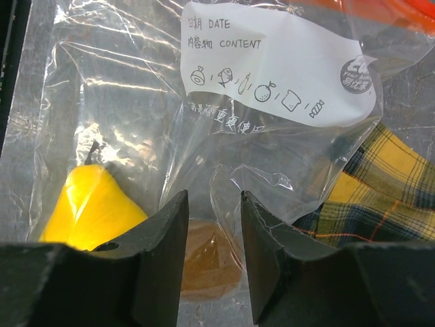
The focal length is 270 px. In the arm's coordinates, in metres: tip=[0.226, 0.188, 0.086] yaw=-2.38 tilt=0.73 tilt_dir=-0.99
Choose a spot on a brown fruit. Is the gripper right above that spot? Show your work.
Brown fruit: pixel (207, 262)
Going straight down, the gripper lands at: (200, 168)
Gap right in the picture ≈ 0.000 m
Gap up in the picture ≈ -0.064 m
Picture right, in the arm's axes = (cos(yaw), sin(yaw)) = (cos(-2.38), sin(-2.38)) = (-0.724, -0.690)
Picture up, in the arm's axes = (-sin(yaw), cos(yaw)) = (0.690, -0.724)
Move = gap right * picture right + gap up * picture up = 0.000 * (-0.724, -0.690) + (-0.064) * (0.690, -0.724) = (-0.044, 0.046) m
Goal = tip + move = (0.226, 0.188) + (-0.044, 0.046) = (0.182, 0.234) m
Length of the move = sqrt((-0.044)^2 + 0.046^2) = 0.064 m
Lined up (within 0.02 m)? 0.064 >= 0.02, so no
